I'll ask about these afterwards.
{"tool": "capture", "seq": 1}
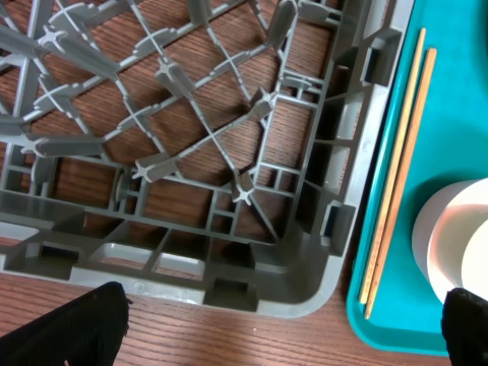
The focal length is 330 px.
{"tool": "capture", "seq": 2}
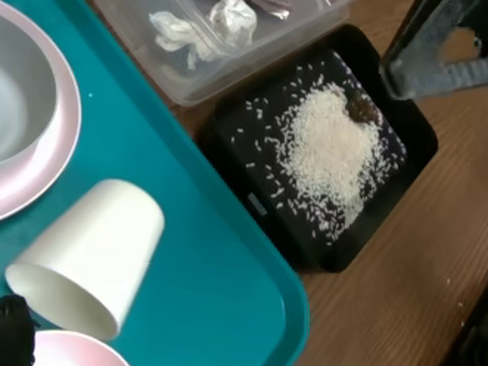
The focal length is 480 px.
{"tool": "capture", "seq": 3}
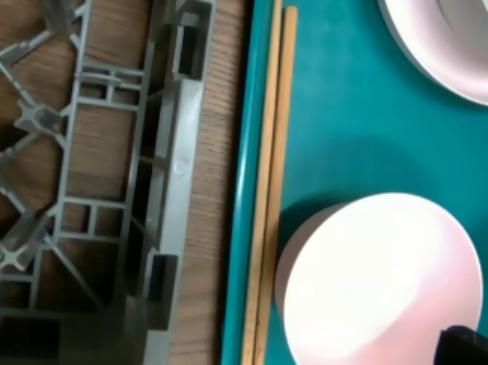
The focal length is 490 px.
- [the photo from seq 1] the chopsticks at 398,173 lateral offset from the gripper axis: 0.095 metres to the right.
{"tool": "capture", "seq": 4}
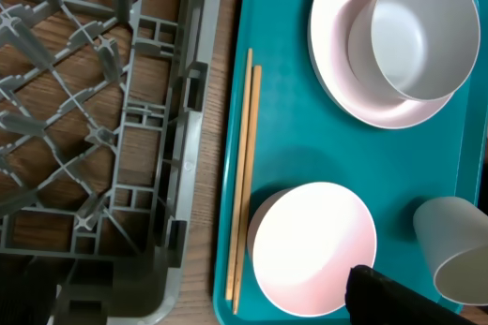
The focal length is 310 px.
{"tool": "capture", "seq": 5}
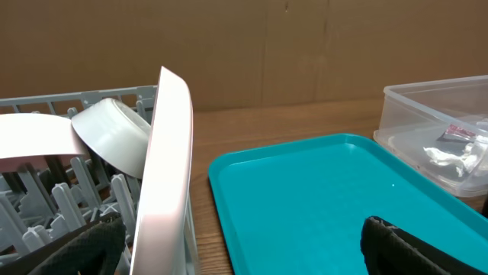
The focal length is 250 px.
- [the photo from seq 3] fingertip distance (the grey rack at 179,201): 0.089 metres.
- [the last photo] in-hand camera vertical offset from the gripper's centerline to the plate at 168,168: 0.009 metres up.
